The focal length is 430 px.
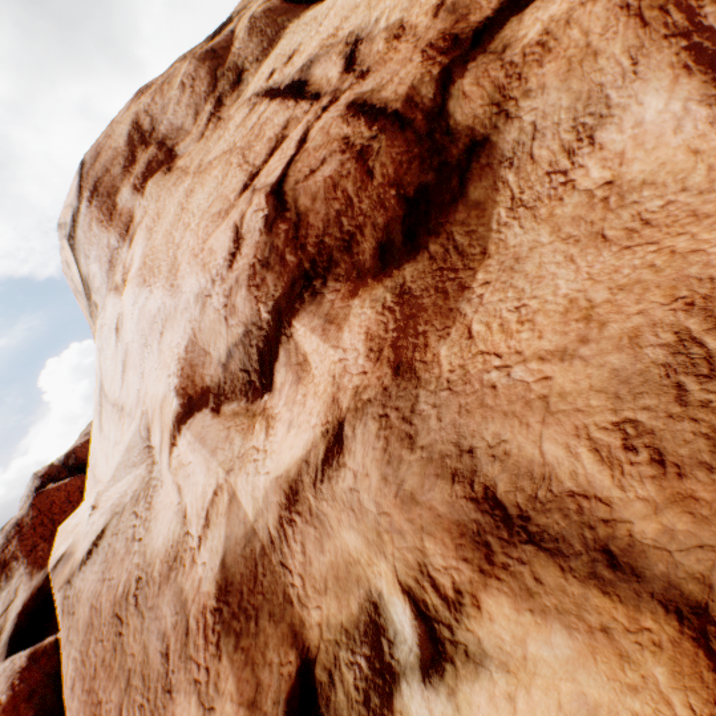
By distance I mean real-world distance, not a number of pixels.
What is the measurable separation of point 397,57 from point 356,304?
2542 millimetres

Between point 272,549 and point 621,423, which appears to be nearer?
point 621,423

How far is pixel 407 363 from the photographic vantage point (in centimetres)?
252

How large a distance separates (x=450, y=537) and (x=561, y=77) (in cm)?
298

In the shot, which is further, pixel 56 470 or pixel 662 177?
pixel 56 470

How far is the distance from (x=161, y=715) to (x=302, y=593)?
151 cm

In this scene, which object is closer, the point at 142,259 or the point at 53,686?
the point at 142,259

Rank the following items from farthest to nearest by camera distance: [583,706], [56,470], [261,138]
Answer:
[56,470]
[261,138]
[583,706]

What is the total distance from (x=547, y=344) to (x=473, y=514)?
86 cm

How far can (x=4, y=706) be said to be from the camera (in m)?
6.44

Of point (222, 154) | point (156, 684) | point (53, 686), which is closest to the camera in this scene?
point (156, 684)

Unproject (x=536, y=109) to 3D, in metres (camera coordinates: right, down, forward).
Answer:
(1.23, -1.71, 2.86)

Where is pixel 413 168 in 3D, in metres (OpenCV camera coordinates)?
(0.42, -1.42, 3.14)

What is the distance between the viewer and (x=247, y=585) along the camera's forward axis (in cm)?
293

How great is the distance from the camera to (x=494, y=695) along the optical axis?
1.84 meters

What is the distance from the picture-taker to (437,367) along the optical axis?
93.4 inches

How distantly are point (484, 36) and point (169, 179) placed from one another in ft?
18.2

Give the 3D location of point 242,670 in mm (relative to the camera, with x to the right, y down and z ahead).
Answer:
(-720, 1957, 2716)

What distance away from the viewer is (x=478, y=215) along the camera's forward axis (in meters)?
2.93

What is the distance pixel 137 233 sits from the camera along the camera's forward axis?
7.12 meters

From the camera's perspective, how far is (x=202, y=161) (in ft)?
20.9

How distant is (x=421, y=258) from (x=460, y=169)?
0.70 meters

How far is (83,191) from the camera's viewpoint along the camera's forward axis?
28.7 ft
